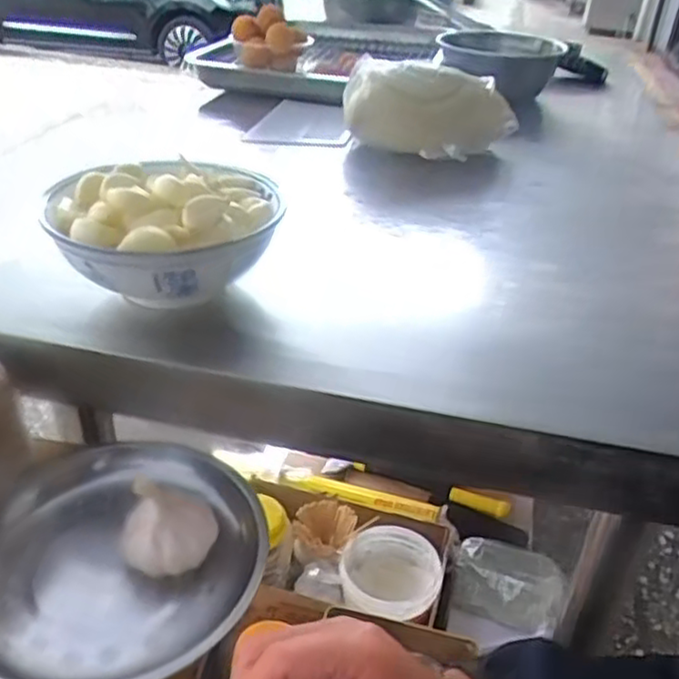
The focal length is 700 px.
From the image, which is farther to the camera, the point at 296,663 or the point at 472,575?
the point at 472,575

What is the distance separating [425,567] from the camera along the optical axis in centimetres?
93.8

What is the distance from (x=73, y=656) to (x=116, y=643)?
0.074 ft

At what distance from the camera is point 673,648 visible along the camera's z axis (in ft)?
3.864

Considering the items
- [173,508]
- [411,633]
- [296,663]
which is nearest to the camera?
[296,663]

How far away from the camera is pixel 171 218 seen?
17.11 inches

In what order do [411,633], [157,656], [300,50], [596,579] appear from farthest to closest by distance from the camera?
[300,50], [411,633], [596,579], [157,656]

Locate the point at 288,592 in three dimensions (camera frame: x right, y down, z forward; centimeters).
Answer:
(-6.2, 31.1, 85.5)

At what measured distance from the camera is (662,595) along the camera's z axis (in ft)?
3.980

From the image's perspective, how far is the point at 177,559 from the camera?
0.408 m

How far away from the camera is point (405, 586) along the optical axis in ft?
3.104

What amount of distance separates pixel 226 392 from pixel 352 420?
7.8 centimetres

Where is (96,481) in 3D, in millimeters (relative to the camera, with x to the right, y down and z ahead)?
(-162, 94, 462)

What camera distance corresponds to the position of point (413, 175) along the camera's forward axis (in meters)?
0.747

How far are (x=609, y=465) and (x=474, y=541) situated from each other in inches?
24.51

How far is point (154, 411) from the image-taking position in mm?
456

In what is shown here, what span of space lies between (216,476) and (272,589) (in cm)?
44.2

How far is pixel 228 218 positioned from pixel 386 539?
24.11 inches

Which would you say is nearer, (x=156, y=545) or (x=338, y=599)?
(x=156, y=545)

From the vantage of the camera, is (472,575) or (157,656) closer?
(157,656)

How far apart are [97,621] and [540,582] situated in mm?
668

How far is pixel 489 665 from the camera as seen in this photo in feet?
1.142

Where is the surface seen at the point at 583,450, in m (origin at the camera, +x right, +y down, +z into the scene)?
(0.136, 0.061, 0.386)
